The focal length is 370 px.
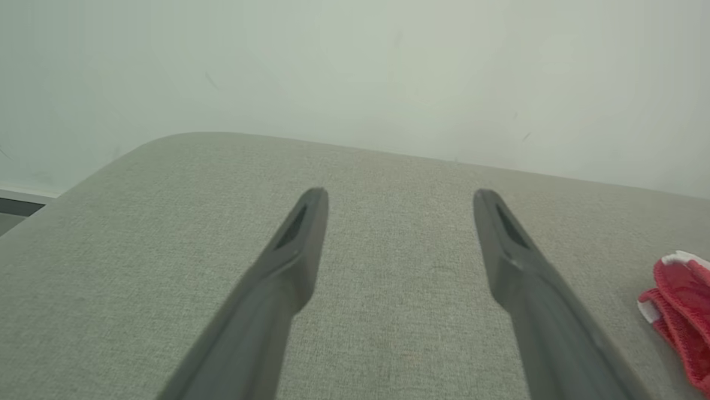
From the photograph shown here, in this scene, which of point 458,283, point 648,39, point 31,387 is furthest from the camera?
point 648,39

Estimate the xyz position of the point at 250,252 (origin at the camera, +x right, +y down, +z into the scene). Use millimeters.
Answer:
(-80, 40, 296)

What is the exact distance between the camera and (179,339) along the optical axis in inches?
9.30

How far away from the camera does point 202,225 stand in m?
0.323

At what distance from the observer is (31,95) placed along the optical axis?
687mm

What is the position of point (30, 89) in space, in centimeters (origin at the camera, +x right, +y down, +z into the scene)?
(-60.1, -20.4, 68.1)

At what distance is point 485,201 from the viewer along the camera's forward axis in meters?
0.097

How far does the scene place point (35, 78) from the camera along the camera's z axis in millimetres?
669

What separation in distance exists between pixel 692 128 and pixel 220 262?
80.2cm

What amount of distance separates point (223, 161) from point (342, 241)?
0.201 m

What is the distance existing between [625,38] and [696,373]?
0.545 metres

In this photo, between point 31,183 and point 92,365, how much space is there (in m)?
0.789

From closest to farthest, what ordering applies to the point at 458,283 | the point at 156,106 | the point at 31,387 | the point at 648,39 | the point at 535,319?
the point at 535,319 → the point at 31,387 → the point at 458,283 → the point at 648,39 → the point at 156,106

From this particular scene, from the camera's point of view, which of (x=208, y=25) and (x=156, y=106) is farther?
(x=156, y=106)

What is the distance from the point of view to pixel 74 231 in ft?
1.043

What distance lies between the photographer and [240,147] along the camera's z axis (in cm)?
46.4

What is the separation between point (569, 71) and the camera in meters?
0.569

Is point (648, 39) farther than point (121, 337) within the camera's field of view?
Yes

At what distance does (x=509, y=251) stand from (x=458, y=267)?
0.718 feet

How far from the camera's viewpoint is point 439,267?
0.951ft

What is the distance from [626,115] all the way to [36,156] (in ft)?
3.727

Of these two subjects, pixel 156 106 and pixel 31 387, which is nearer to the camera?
pixel 31 387

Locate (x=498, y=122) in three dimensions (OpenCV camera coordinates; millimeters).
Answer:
(257, -137, 626)
